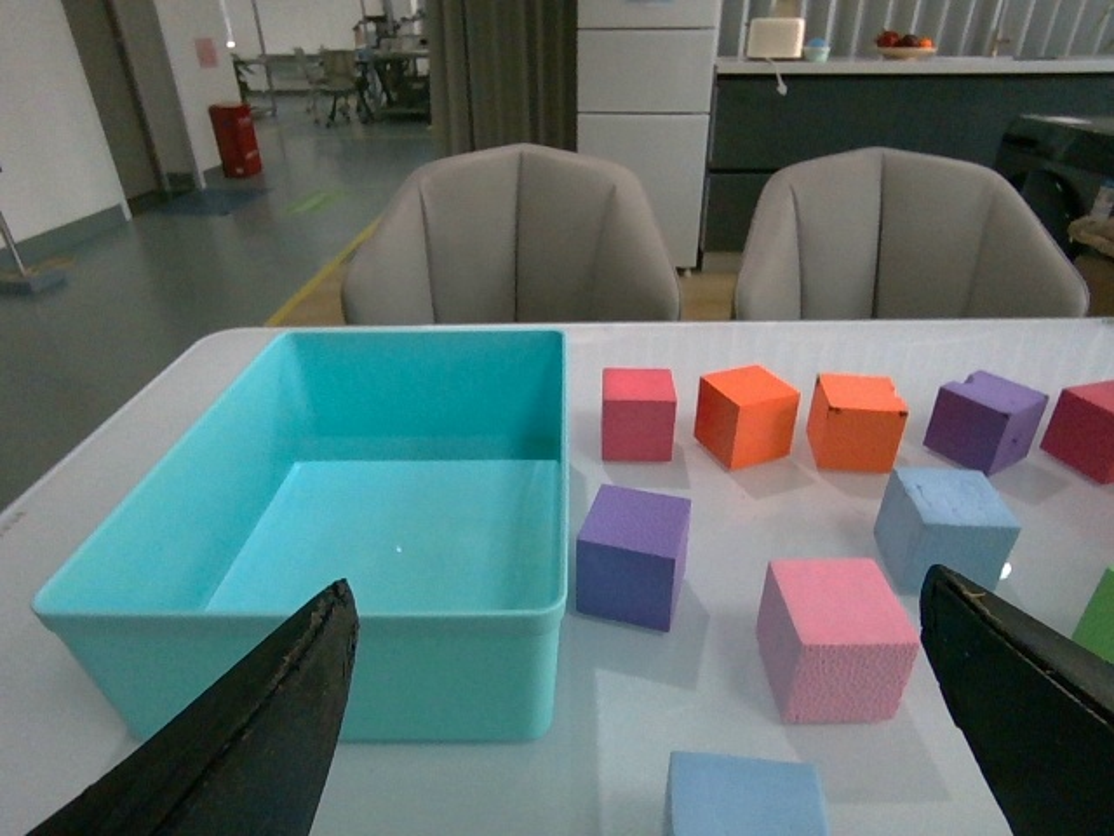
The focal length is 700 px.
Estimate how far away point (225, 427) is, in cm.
47.5
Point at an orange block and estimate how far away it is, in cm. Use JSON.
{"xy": [744, 404], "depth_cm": 53.9}
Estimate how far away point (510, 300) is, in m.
1.016
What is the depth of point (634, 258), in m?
0.919
